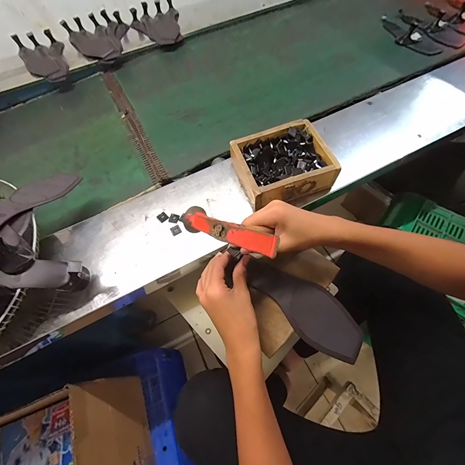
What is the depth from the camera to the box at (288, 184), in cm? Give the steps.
Edges: (238, 179), (330, 149)
Physical span parallel to the image plane ≈ 20.4 cm
Span in the image = √((330 − 238)² + (179 − 149)²) = 97 px
Focal length ≈ 250 px
Depth = focal length × physical span ÷ span in the image = 250 × 20.4 ÷ 97 = 52.6 cm
